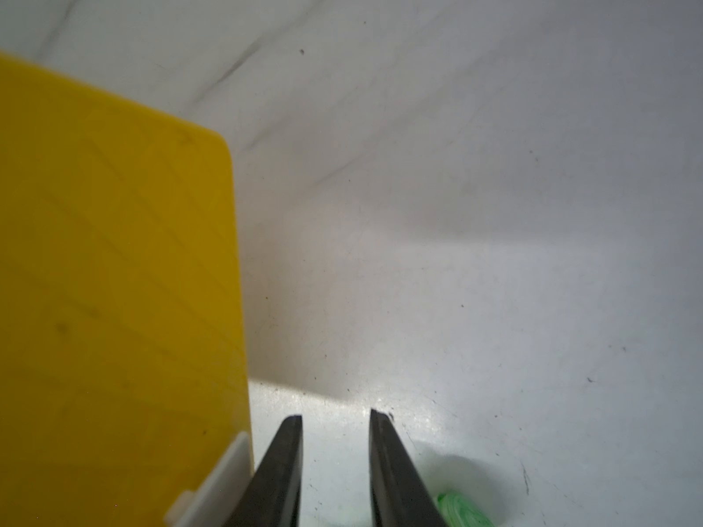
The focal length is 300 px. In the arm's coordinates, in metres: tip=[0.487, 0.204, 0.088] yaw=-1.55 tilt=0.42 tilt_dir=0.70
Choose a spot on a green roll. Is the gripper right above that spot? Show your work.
Green roll: at (462, 510)
Spot straight below the gripper: (370, 346)
Offset right in the image: about 0.049 m
Offset up in the image: about -0.073 m
Image right, in the arm's axes = (cos(yaw), sin(yaw)) = (cos(-1.55), sin(-1.55)) = (0.021, -1.000)
Image up, in the arm's axes = (-sin(yaw), cos(yaw)) = (1.000, 0.021)
Move = offset right * image right + offset up * image up = 0.049 * (0.021, -1.000) + (-0.073) * (1.000, 0.021) = (-0.072, -0.051) m
Target = tip + move = (0.487, 0.204) + (-0.072, -0.051) = (0.415, 0.153) m
Distance to move = sqrt((-0.072)^2 + (-0.051)^2) = 0.088 m
Lined up (within 0.02 m)? 0.088 >= 0.02, so no
